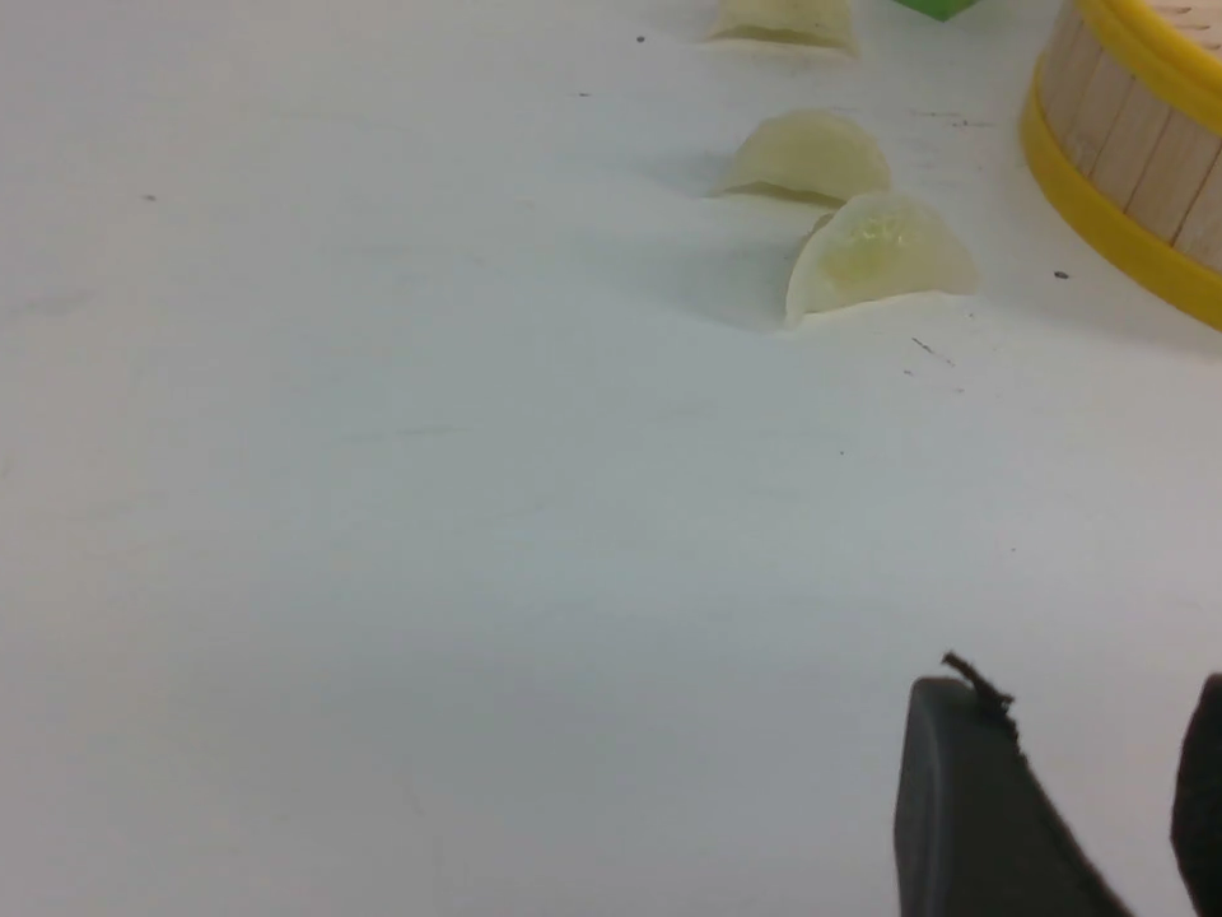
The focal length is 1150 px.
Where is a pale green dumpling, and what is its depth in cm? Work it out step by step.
Position in the image: (882, 252)
Endpoints: (864, 195), (882, 298)
Apparent size = √((882 − 864)² + (298 − 195)²) = 105 px
True size ≈ 3.1 cm
Depth = focal length × true size ÷ apparent size = 1150 × 3.1 ÷ 105 = 34.0 cm
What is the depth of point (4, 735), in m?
0.23
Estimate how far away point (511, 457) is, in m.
0.29
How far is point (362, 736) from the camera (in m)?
0.23
